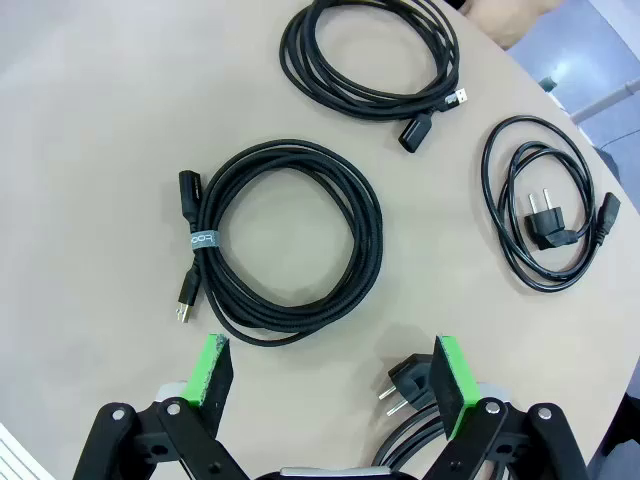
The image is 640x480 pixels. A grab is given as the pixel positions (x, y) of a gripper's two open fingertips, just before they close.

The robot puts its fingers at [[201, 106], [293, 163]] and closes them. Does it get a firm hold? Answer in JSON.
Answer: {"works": false, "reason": "finger_hits_object"}

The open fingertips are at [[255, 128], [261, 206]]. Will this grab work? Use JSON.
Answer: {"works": true}

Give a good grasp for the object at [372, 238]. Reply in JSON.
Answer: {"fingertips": [[266, 273], [272, 360]]}

